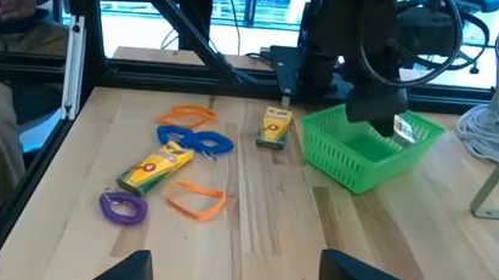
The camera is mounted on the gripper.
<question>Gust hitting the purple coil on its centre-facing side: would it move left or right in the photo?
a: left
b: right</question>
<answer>a</answer>
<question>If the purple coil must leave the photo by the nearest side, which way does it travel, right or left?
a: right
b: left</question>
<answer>b</answer>
